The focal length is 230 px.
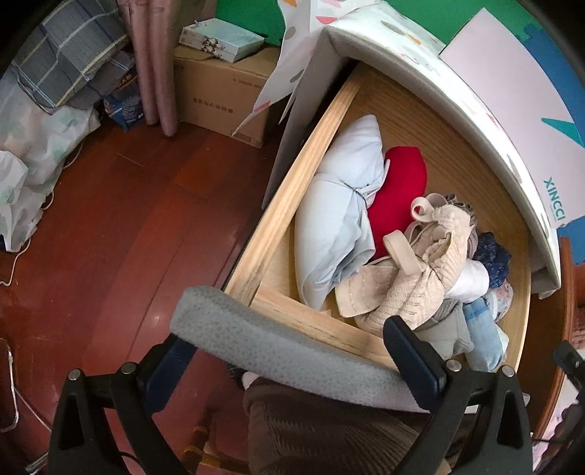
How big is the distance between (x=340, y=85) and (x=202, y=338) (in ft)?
0.819

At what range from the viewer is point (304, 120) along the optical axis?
0.213 meters

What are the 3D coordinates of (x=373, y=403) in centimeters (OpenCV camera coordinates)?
(3.6, 6.5, 7.5)

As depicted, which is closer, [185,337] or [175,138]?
[185,337]

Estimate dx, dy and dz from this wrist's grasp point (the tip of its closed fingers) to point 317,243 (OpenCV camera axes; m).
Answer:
(0.021, -0.040, 0.031)

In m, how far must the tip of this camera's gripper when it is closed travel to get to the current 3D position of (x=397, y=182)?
0.160

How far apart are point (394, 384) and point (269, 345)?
0.059 metres

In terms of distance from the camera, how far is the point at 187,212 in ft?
1.586

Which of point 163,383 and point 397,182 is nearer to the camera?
point 163,383

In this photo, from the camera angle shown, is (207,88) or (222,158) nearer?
(207,88)

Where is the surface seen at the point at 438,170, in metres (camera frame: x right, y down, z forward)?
(0.241, -0.129, 0.287)

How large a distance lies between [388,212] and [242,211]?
38.3cm

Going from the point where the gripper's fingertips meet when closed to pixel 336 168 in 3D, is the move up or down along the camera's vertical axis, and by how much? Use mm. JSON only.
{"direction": "up", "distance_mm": 103}

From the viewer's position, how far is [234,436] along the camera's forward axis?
1.349 feet

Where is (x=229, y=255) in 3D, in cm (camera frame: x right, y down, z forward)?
(-13.3, 1.2, 48.6)

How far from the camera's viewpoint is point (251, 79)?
1.156 ft

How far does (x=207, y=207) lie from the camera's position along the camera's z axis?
49.7 centimetres

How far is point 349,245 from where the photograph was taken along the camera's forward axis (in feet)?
0.530

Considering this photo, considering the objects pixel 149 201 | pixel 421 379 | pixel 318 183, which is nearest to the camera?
pixel 421 379

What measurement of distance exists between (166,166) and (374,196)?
0.523m

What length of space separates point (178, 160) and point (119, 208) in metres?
0.199

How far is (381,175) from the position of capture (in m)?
0.187

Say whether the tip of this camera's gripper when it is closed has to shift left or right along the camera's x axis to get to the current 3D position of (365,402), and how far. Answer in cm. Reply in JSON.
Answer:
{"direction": "right", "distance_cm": 3.2}

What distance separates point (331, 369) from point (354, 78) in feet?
0.856

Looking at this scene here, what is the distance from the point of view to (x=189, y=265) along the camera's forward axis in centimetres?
46.3

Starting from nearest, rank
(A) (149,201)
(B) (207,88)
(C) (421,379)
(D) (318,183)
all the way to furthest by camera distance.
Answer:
(C) (421,379) → (D) (318,183) → (B) (207,88) → (A) (149,201)

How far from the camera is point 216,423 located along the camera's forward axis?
0.410 meters
